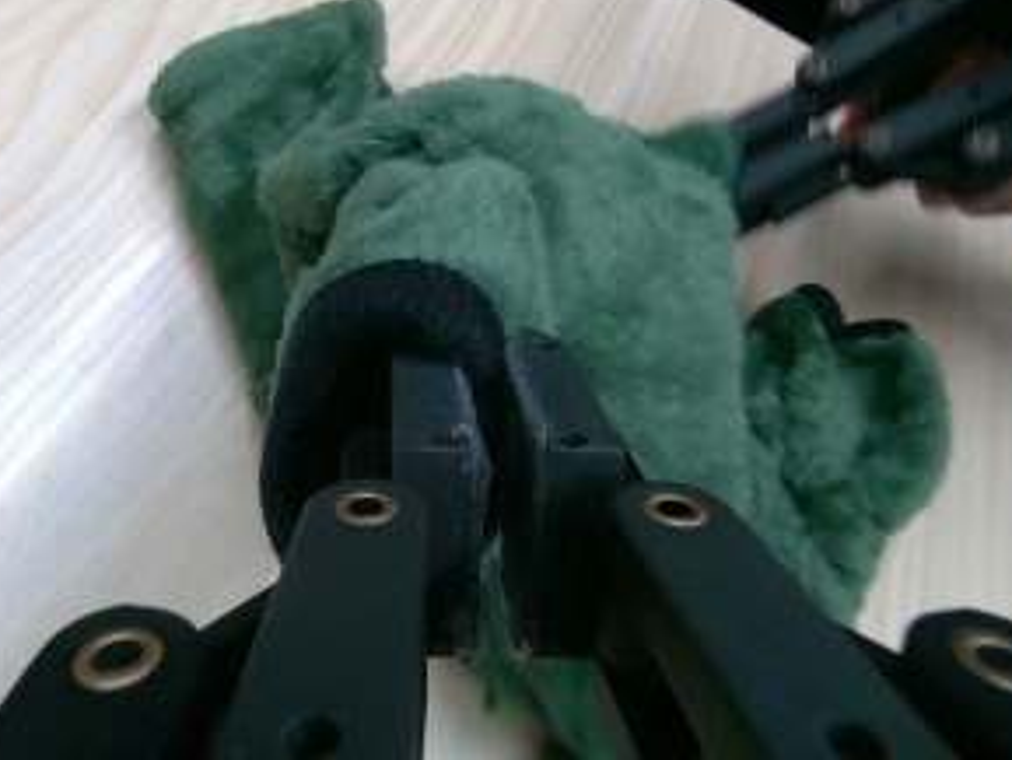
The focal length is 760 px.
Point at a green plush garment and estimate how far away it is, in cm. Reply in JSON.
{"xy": [796, 372], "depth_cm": 22.9}
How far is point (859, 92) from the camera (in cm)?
21.6
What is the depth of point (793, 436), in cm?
21.9
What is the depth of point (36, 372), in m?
0.19
